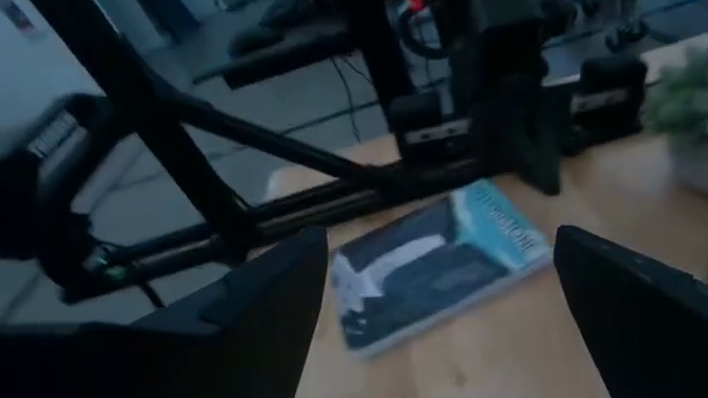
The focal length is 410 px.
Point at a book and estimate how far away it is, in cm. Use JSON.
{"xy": [436, 254], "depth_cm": 43.7}
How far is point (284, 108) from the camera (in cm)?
278.1
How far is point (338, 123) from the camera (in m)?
2.419
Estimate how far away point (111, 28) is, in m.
0.384
